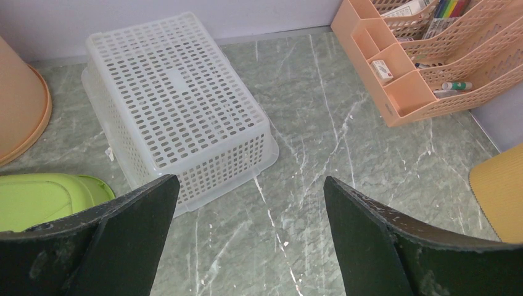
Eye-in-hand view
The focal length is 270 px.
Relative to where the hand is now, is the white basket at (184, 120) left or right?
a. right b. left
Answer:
b.
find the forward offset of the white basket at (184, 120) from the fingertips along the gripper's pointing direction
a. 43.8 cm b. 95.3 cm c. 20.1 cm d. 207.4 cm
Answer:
c.
